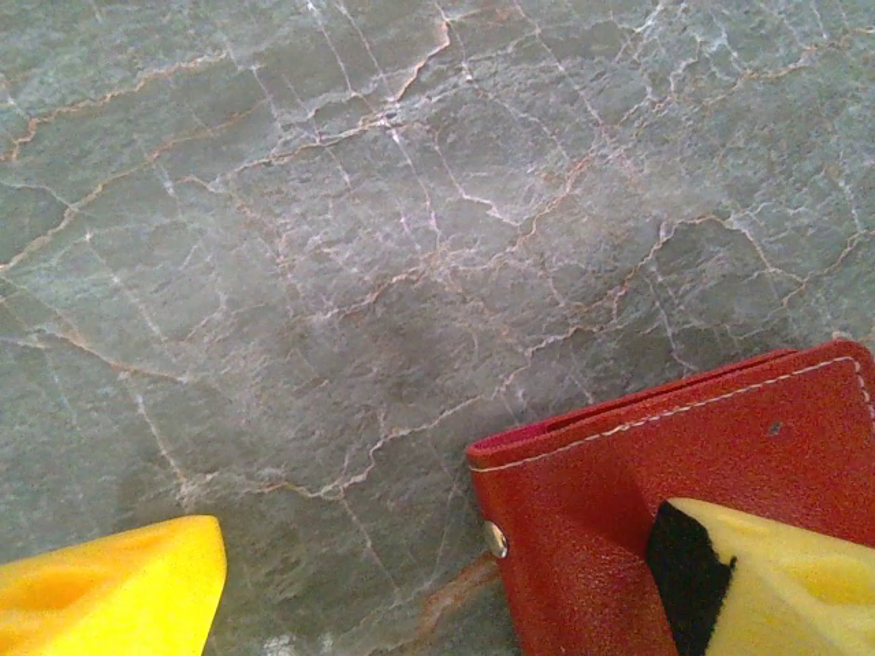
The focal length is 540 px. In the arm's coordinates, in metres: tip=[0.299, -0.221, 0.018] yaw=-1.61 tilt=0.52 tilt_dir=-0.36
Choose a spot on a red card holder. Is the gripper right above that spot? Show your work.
Red card holder: pixel (767, 436)
Where the gripper would land: (430, 514)
Offset right in the picture ≈ 0.058 m
Offset up in the picture ≈ 0.014 m
Picture right, in the arm's axes = (cos(yaw), sin(yaw)) = (cos(-1.61), sin(-1.61)) = (-0.039, -0.999)
Picture up, in the arm's axes = (-sin(yaw), cos(yaw)) = (0.999, -0.039)
Move = offset right × picture right + offset up × picture up = 0.058 × (-0.039, -0.999) + 0.014 × (0.999, -0.039) = (0.012, -0.058) m
Goal = tip + move = (0.299, -0.221) + (0.012, -0.058) = (0.311, -0.279) m
Distance to move = √(0.012² + (-0.058)²) = 0.059 m
Lined up (within 0.02 m)? 0.059 ≥ 0.02, so no
